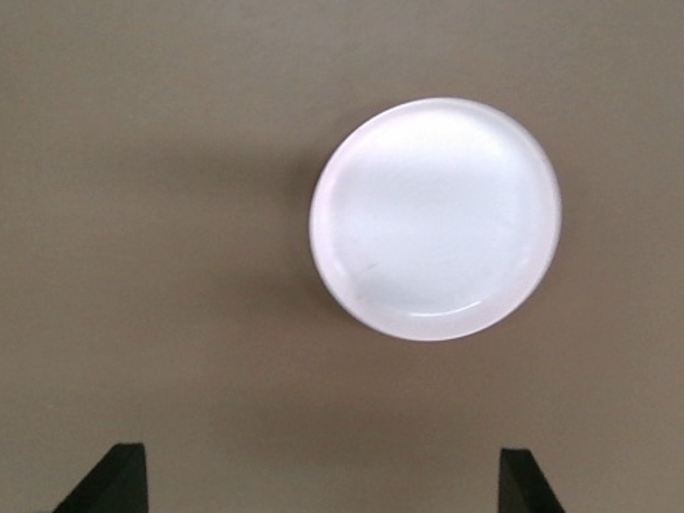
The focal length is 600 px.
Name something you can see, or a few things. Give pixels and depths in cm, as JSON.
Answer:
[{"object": "pink plate", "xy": [432, 221], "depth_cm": 45.9}]

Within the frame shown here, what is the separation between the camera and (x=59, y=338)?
48.6cm

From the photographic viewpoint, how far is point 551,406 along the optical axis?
50.9 cm

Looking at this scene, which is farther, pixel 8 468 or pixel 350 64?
pixel 8 468

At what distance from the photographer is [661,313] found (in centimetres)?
48.7

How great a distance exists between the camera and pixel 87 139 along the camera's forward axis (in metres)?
0.444

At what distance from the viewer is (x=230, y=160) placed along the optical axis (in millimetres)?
449

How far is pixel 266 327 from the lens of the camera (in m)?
0.486

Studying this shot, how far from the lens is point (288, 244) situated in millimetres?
467

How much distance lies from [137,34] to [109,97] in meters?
0.049

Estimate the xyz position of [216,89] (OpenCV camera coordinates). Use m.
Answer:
(-0.090, -0.121, 0.435)

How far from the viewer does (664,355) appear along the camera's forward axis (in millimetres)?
498

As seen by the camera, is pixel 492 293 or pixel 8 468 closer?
pixel 492 293

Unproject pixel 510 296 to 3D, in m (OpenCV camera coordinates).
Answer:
(0.132, 0.031, 0.465)

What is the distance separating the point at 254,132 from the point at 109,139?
0.105 m

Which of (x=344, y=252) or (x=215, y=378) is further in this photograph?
(x=215, y=378)

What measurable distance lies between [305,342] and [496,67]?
258 mm

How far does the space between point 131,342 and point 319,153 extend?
21.4 centimetres
